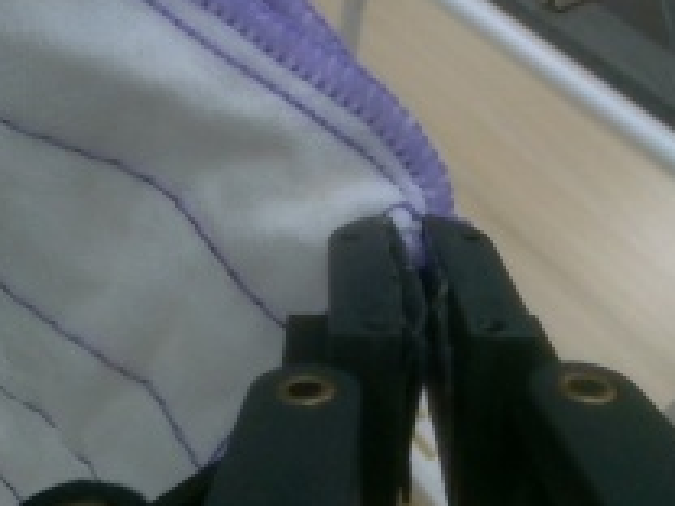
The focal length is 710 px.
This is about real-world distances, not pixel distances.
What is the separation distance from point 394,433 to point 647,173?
44.1 centimetres

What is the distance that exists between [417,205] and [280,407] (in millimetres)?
46

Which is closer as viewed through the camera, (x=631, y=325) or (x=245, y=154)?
(x=245, y=154)

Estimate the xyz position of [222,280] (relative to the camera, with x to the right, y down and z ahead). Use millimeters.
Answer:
(-18, 4, 109)

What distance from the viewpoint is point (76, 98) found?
9.8 centimetres

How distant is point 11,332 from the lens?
13.9cm

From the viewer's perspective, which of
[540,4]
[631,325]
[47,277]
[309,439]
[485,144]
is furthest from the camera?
[540,4]

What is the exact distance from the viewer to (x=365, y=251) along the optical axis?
0.09 meters

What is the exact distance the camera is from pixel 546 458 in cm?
6.4

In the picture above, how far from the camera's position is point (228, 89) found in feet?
0.32

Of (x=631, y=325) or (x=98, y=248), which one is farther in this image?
(x=631, y=325)

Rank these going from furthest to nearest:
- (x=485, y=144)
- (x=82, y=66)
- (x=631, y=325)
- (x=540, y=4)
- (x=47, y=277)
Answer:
(x=540, y=4)
(x=485, y=144)
(x=631, y=325)
(x=47, y=277)
(x=82, y=66)

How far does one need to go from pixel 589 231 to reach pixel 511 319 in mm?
369

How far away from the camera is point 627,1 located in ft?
6.10

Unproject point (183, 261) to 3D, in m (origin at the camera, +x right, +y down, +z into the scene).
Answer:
(-0.024, 0.001, 0.109)

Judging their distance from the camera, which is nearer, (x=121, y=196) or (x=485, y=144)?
(x=121, y=196)

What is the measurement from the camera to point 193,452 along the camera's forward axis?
128mm

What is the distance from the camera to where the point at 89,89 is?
9.7 centimetres

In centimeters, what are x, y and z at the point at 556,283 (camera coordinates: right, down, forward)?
(12.1, 1.7, 39.2)

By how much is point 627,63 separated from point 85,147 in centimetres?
179.6

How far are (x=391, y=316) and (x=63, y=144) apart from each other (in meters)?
0.06

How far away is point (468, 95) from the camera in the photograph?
1.597 ft
